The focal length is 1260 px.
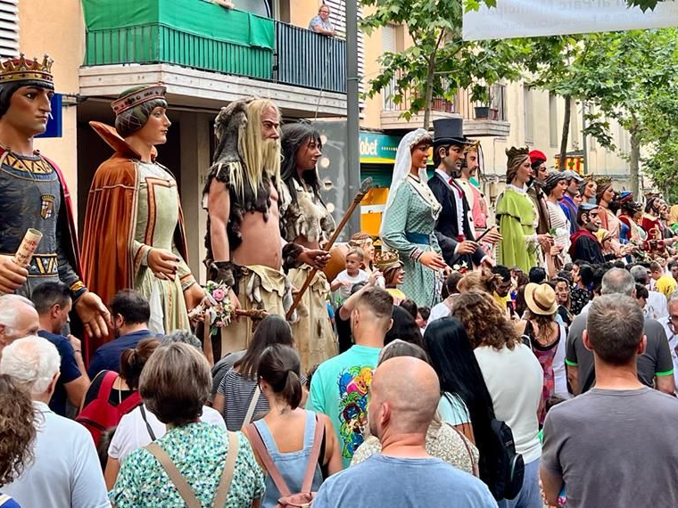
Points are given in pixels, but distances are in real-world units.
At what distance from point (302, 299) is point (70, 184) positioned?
9.27 metres

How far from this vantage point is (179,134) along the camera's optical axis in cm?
2053

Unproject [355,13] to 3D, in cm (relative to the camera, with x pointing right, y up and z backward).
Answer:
(16, 232, -1219)

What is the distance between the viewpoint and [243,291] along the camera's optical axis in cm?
740

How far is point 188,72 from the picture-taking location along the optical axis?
1690 centimetres

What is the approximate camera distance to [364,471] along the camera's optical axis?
330 centimetres

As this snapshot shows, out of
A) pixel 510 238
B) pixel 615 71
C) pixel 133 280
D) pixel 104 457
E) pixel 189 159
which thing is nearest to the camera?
pixel 104 457

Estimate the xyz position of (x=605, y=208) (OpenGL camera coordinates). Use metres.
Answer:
(3.43, 0.58, -16.26)

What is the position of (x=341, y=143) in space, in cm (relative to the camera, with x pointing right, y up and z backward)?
(2, 97, -1117)

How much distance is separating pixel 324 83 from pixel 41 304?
15583 mm

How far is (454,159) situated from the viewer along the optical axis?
982 cm

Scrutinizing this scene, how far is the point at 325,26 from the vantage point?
2128 centimetres

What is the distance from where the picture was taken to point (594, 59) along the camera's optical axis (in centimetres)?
2550

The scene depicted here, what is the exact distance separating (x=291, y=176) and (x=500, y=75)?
37.4 feet

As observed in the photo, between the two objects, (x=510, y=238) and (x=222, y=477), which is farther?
(x=510, y=238)

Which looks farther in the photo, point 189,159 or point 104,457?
point 189,159

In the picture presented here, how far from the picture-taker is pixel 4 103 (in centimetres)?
603

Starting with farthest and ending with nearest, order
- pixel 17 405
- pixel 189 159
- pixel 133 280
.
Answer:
pixel 189 159 → pixel 133 280 → pixel 17 405

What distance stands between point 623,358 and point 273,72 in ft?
50.2

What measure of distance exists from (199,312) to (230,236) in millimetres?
577

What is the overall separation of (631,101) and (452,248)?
19.1m

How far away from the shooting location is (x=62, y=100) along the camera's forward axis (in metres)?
16.2

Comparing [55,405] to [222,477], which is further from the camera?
[55,405]
